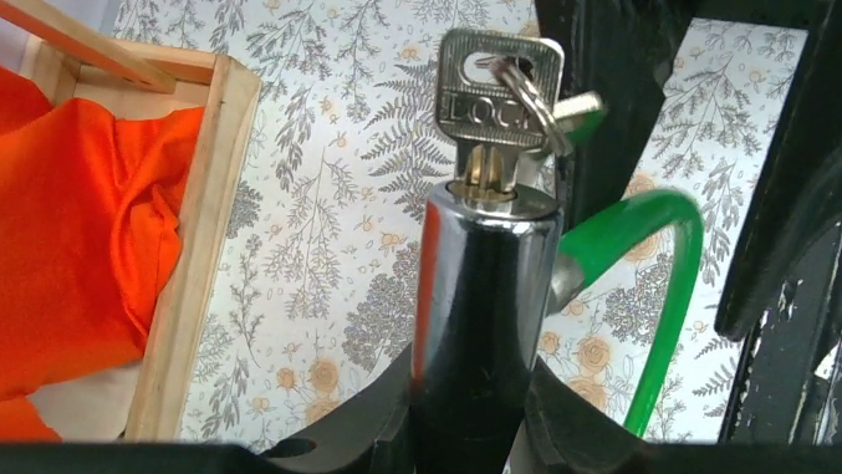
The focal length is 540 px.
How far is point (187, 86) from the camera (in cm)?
54.6
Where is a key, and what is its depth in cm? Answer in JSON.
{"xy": [485, 120], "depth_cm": 7.5}
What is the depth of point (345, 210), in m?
0.51
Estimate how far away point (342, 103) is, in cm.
52.3
